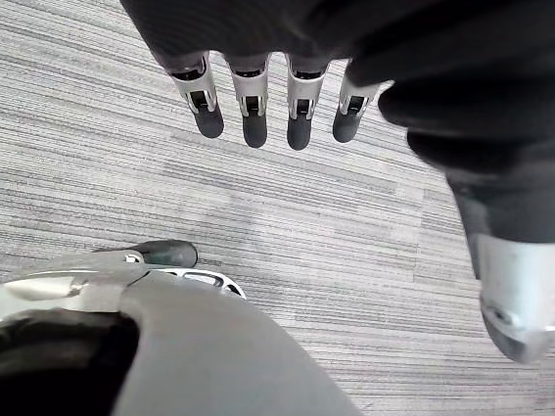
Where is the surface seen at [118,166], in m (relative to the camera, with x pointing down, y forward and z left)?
(-0.076, 0.566, 0.294)

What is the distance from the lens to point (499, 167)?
0.060 m

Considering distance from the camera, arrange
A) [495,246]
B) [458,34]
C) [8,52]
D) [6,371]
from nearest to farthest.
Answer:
[458,34]
[495,246]
[6,371]
[8,52]

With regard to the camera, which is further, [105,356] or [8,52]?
[8,52]

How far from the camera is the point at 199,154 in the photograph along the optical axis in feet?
1.972

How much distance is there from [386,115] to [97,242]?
1.948 feet

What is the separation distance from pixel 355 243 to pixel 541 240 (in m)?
0.621

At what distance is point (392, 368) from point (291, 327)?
0.268 m

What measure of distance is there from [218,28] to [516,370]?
3.537ft

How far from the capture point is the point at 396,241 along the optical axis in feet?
2.295

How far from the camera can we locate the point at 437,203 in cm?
73.6

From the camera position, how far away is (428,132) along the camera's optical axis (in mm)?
72

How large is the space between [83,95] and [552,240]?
0.681 m

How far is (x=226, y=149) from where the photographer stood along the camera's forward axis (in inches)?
24.20

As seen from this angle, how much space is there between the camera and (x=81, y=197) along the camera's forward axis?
0.549 m

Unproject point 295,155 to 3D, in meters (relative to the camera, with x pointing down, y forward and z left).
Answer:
(-0.115, 0.650, -0.039)

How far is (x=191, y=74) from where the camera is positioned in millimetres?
121

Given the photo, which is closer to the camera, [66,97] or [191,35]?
[191,35]

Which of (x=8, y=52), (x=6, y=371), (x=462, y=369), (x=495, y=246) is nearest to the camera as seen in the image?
(x=495, y=246)

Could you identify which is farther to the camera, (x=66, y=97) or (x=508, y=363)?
(x=508, y=363)

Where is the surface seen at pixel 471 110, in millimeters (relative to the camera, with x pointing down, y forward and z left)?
(-19, 58, -38)

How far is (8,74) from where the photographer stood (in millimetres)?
538

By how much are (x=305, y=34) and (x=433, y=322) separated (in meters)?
0.807
